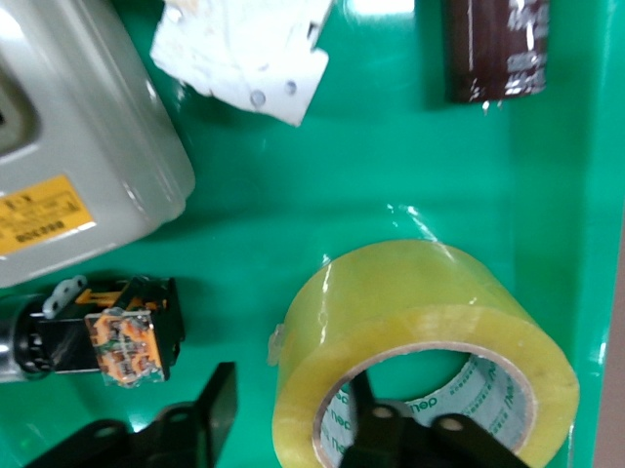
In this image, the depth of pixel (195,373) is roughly 18.5cm.
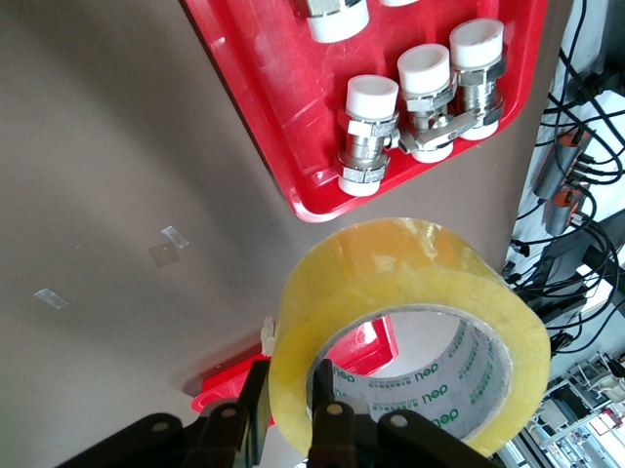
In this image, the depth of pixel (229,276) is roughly 44.7cm.
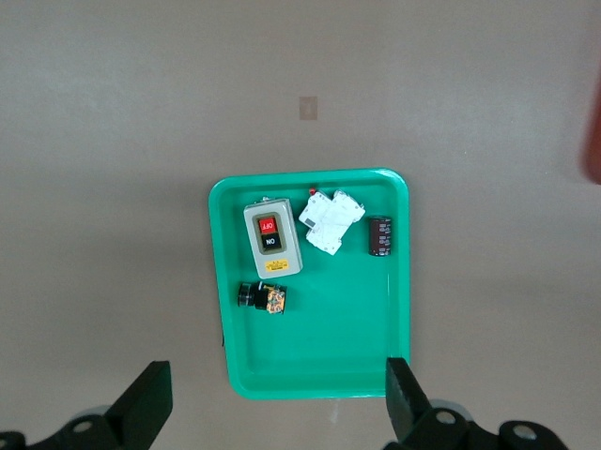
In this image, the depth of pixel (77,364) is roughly 58.4cm.
